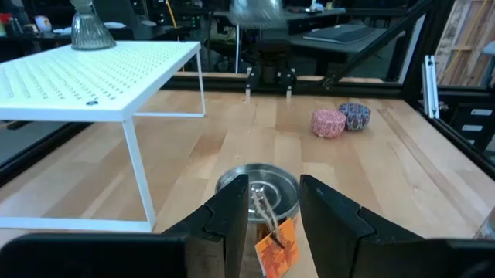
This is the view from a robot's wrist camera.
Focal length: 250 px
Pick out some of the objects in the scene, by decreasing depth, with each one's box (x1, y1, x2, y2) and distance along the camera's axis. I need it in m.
- pink yarn ball: [312, 110, 346, 138], 0.462 m
- clear glass: [70, 0, 116, 50], 0.414 m
- white metal shelf rack: [0, 42, 206, 232], 0.268 m

